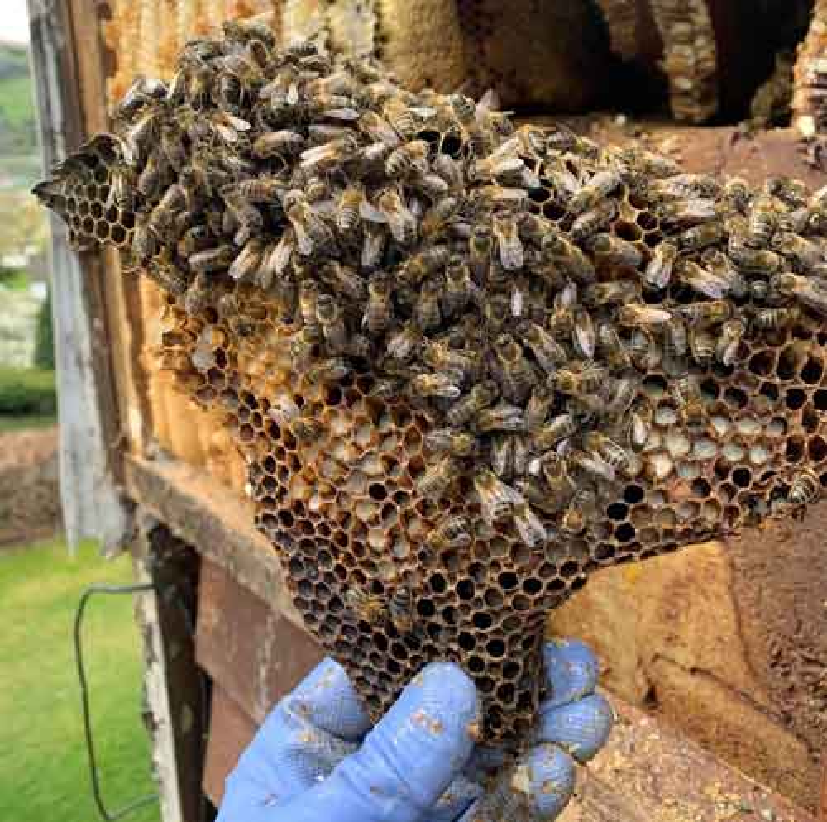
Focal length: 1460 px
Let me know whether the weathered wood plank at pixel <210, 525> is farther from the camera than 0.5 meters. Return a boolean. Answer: True
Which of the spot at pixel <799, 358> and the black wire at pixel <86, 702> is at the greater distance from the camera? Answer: The black wire at pixel <86, 702>
